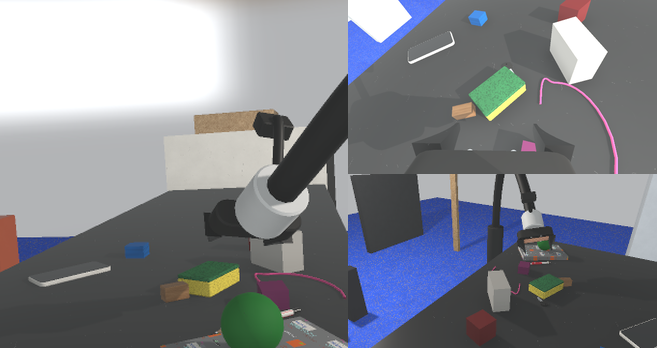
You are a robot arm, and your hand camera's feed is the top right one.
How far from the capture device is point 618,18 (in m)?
0.336

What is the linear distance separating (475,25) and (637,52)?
0.420 meters

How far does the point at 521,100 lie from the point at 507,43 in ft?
0.575

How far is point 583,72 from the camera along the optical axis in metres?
0.243

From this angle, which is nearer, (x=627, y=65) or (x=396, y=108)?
(x=627, y=65)

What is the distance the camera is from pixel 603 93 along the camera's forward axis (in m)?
0.247

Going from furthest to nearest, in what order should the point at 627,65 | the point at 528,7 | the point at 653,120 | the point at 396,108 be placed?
1. the point at 528,7
2. the point at 396,108
3. the point at 627,65
4. the point at 653,120

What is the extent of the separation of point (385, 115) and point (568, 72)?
1.367 ft

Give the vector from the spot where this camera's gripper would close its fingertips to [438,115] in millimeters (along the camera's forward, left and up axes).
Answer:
(134, 130, -16)

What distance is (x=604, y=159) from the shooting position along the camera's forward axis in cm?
19.7

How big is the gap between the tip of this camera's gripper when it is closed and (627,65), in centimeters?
28.4

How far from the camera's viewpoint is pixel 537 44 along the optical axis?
0.346m

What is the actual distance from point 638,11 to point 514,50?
1.037 ft

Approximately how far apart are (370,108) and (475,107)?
0.941 feet

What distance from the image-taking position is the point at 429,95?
1.079ft

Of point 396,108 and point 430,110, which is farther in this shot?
point 396,108

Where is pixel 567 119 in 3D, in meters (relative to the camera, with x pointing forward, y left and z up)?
(0.237, -0.112, -0.056)

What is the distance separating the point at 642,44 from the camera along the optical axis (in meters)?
0.284

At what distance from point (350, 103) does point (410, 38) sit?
0.854ft

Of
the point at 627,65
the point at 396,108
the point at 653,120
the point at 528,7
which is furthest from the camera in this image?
the point at 528,7

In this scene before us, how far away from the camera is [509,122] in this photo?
254mm

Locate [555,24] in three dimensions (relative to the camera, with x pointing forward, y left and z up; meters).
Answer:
(0.265, -0.103, 0.121)

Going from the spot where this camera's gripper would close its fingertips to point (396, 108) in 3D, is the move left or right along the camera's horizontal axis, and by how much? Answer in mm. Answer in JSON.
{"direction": "left", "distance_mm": 247}

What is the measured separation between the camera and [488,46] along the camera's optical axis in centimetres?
38.1

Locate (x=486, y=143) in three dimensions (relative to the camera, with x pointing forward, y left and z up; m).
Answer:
(0.243, 0.029, -0.100)

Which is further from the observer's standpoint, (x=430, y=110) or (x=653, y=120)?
(x=430, y=110)
